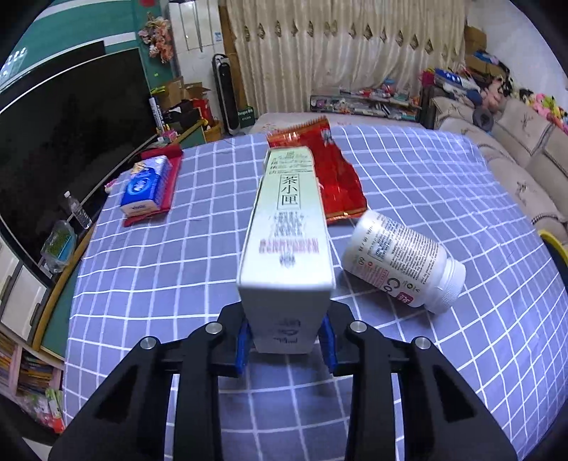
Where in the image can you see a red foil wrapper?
(333, 177)

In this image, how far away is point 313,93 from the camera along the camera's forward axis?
7.267 ft

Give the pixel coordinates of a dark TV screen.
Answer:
(70, 142)

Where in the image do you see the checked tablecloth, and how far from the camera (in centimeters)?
(159,269), 17.6 centimeters

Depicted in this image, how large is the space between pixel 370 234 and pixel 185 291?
0.471ft

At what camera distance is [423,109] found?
173.9cm

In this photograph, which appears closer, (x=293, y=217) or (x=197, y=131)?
(x=293, y=217)

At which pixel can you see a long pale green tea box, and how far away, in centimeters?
(288, 227), 7.9 centimeters

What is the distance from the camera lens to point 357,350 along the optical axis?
0.07 meters

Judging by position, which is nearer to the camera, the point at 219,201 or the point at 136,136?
the point at 219,201

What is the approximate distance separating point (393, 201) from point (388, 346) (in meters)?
0.18

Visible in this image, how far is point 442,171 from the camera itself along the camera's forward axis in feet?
0.80

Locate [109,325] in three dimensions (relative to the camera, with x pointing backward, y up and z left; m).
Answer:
(-0.135, -0.081, 0.153)

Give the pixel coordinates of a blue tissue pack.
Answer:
(146, 186)

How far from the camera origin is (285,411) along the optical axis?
3.87 inches

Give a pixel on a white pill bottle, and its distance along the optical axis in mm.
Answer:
(400,262), 117 mm

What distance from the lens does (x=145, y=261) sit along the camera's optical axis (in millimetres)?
183

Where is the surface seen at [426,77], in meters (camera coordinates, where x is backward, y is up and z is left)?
(-1.589, 1.797, -1.654)

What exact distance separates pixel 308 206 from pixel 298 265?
0.03 m

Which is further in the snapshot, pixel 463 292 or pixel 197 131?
pixel 197 131

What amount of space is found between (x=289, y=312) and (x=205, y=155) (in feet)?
0.88

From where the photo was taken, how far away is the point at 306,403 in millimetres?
101

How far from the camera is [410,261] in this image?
11.5 centimetres
